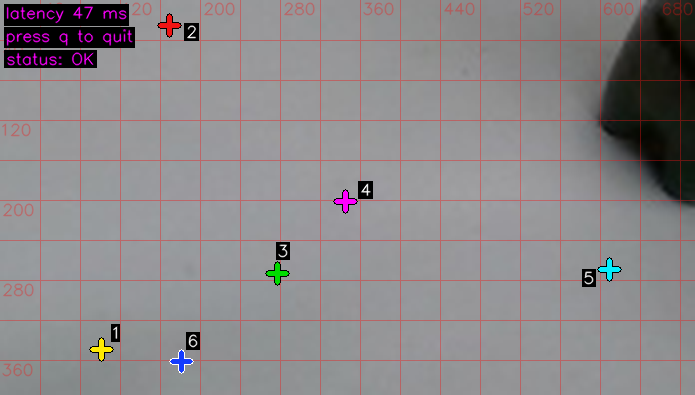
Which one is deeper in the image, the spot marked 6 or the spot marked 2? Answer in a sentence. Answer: Of the spot marked 2 and the spot marked 6, the camera is farther from the spot marked 2.
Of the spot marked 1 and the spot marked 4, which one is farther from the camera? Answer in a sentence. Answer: Between the spot marked 1 and the spot marked 4, the one that lies farther from the camera is the spot marked 4.
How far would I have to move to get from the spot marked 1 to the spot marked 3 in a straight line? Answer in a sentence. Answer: A straight line from the spot marked 1 to the spot marked 3 would be 4.4 centimetres long.
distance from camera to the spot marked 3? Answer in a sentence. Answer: Seen from the camera, the spot marked 3 lies at a depth of 19.4 centimetres.
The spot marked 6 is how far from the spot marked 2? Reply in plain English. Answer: Straight-line distance, the spot marked 2 to the spot marked 6: 10.2 centimetres.
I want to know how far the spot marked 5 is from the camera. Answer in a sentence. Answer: From the lens, the spot marked 5 is about 22.2 centimetres away.
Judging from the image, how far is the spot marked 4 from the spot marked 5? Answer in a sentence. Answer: From the spot marked 4 to the spot marked 5 it is 6.8 centimetres.
